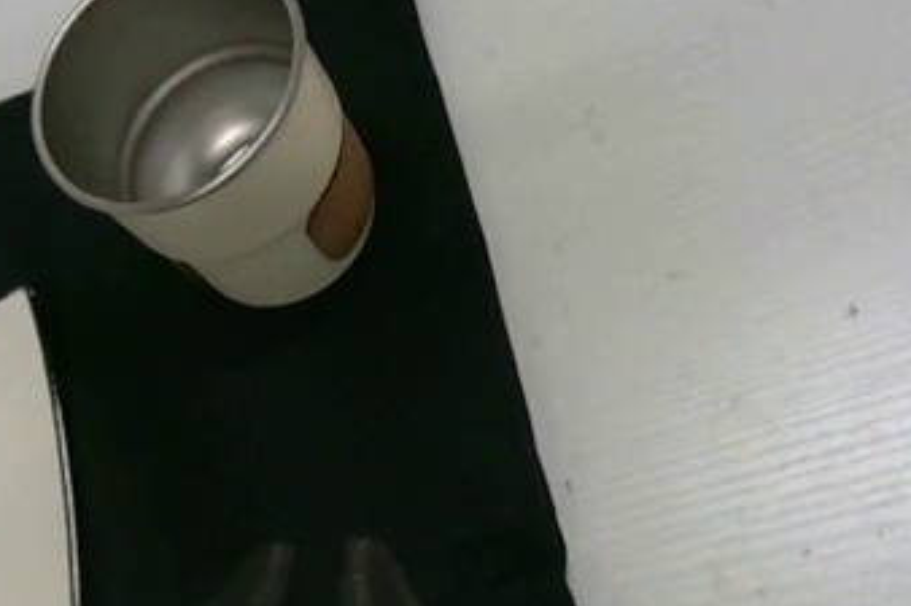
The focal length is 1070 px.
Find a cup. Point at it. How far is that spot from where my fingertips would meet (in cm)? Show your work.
Where the fingertips would meet: at (321, 566), depth: about 14.9 cm
Cup: at (187, 117), depth: about 32.3 cm
Forward = object depth - fingertip depth = 32.3 - 14.9 = 17.4 cm
Right of the fingertips: about -4.7 cm
Down from the fingertips: about -11.4 cm
Distance = sqrt(forward^2 + right^2 + down^2) = sqrt(17.4^2 + (-4.7)^2 + (-11.4)^2) = 21.3 cm
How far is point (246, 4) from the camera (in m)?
0.289
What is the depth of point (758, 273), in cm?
28.7
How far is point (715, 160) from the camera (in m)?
0.298
